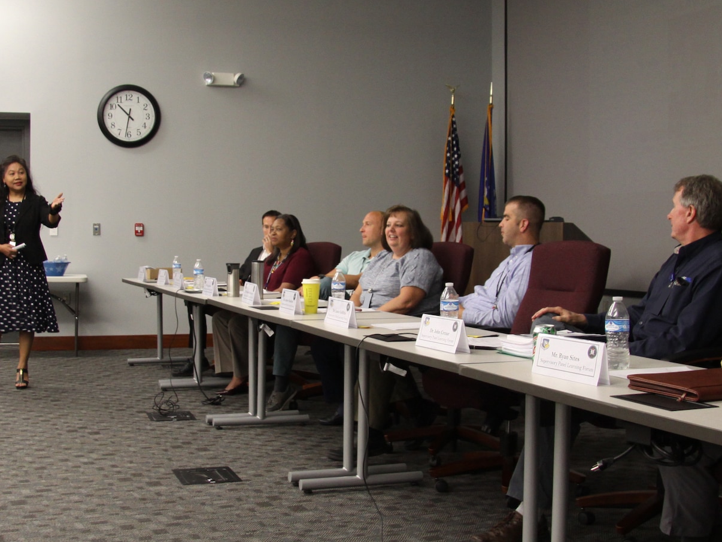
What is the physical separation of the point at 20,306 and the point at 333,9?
13.6ft

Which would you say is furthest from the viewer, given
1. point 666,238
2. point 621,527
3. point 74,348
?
point 74,348

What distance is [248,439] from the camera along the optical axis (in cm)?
457

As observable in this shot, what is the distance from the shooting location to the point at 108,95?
8064 mm

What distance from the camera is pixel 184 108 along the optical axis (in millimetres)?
8268

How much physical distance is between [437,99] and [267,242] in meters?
2.88

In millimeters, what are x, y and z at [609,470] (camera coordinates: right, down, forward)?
(1067, 857, 3966)

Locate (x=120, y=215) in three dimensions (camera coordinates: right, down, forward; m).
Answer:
(-2.05, -0.48, 8.14)

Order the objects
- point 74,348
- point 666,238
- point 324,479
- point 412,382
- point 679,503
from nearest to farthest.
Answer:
point 679,503 → point 324,479 → point 412,382 → point 666,238 → point 74,348

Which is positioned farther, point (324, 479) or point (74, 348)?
point (74, 348)

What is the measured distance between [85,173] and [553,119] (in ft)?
13.1

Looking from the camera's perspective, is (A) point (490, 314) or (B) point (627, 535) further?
(A) point (490, 314)

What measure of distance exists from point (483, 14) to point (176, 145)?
3173 millimetres

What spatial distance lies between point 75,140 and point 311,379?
3483 mm

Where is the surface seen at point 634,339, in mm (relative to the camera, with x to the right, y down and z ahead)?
(939, 235, 3160)

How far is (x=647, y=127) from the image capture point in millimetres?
6542

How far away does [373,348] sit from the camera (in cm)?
309

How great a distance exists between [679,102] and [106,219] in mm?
4778

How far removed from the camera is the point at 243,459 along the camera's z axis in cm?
415

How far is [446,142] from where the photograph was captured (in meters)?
8.79

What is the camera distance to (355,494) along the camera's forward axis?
3534mm

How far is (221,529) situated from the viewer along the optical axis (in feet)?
10.2

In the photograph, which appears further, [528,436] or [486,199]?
[486,199]
